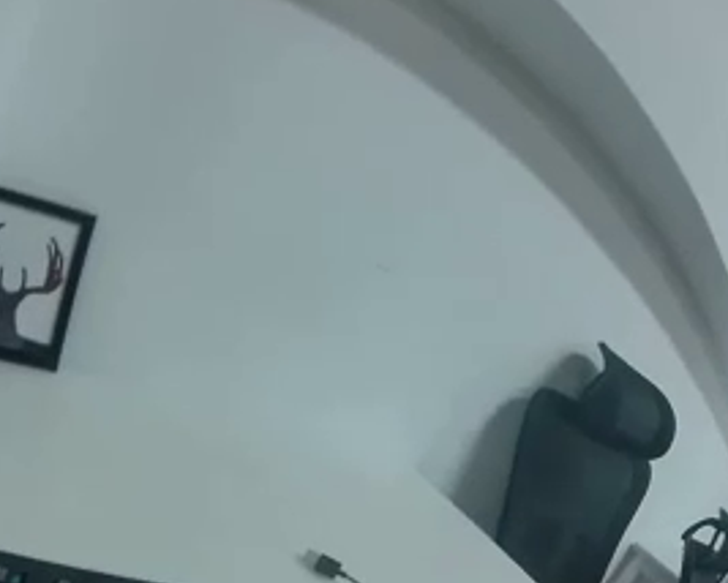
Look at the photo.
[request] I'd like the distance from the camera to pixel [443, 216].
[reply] About 709 mm from the camera.
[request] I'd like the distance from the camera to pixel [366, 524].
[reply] About 399 mm from the camera.
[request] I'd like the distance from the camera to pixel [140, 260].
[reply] About 475 mm from the camera.
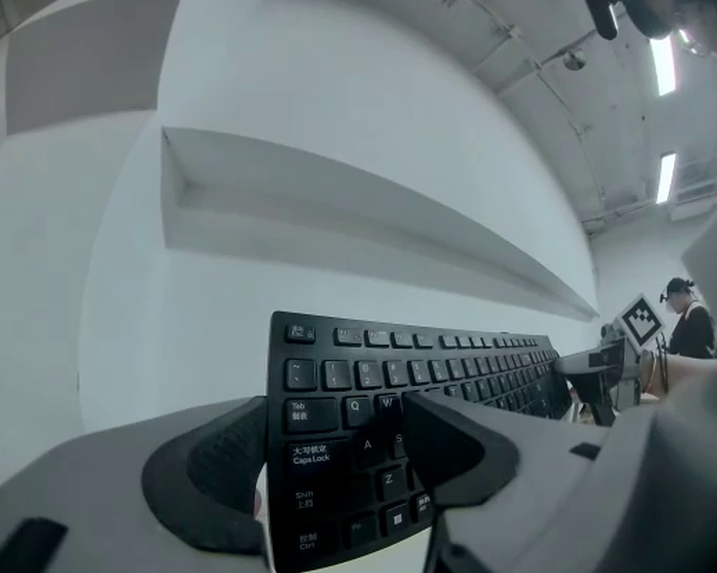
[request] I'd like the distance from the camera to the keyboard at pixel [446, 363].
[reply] About 131 mm from the camera.
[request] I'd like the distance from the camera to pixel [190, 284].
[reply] About 314 mm from the camera.
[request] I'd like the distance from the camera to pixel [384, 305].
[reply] About 511 mm from the camera.
